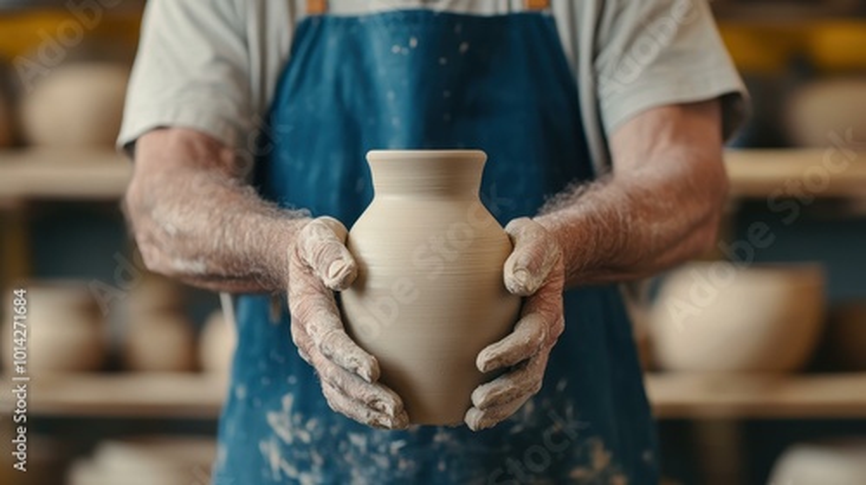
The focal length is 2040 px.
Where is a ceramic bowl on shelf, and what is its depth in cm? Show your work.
Position in the image: (738, 317)
Endpoints: (650, 328), (823, 307)
Apparent size = sqrt((823 - 650)^2 + (328 - 307)^2) = 174 px
Actual size: about 25.0 cm
Distance from the camera = focal length * actual size / apparent size = 2040 * 25.0 / 174 = 293.1 cm
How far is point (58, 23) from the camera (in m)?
3.101
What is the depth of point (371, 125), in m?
1.830
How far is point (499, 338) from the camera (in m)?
1.505
